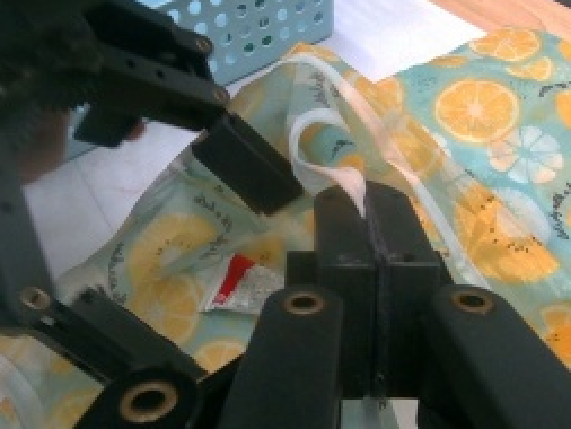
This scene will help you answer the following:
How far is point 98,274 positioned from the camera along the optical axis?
219 millimetres

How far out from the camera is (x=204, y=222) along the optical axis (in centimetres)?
22.5

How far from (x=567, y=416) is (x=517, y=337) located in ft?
0.045

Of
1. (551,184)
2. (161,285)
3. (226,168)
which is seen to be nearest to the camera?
(226,168)

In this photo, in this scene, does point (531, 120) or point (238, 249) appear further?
point (531, 120)

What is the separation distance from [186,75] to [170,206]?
71mm

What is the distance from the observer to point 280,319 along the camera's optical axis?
68 mm

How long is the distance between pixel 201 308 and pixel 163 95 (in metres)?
0.117

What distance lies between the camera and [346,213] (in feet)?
0.322

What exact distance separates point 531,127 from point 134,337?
261mm

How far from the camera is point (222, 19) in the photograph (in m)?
0.317

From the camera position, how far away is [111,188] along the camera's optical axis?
0.318 meters

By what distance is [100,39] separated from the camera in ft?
0.547

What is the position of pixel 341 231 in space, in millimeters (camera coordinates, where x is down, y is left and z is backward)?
(3, -11, -91)

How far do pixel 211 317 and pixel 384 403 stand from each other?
168mm

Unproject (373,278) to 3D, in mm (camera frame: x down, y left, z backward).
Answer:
(11, -15, -80)

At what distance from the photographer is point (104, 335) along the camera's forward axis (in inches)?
4.19

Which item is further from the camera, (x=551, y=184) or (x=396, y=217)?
(x=551, y=184)

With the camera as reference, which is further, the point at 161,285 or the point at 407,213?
the point at 161,285

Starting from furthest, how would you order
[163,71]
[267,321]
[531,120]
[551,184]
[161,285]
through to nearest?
[531,120], [551,184], [161,285], [163,71], [267,321]

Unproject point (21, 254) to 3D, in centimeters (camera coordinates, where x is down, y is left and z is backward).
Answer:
(0.9, 6.3, -12.1)

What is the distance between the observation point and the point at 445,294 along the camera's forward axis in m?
0.073

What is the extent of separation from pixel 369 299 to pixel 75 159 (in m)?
0.304
